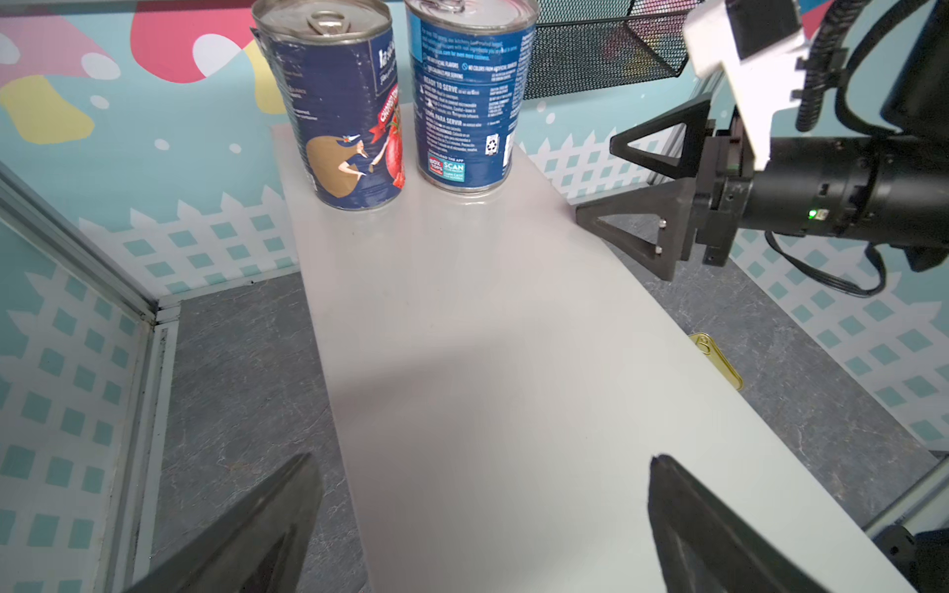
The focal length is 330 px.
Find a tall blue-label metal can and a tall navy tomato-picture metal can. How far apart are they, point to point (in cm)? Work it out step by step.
Tall blue-label metal can: pixel (470, 98), depth ≈ 21.4 cm
Tall navy tomato-picture metal can: pixel (349, 113), depth ≈ 19.8 cm
Gap across the image ≈ 7.4 cm
Depth gap = 21.4 - 19.8 = 1.6 cm
Straight-line distance = √(gap across the image² + depth gap²) = √(7.4² + 1.6²) = 7.6 cm
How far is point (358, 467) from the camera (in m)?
0.155
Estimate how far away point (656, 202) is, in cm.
20.7
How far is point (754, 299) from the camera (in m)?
0.705
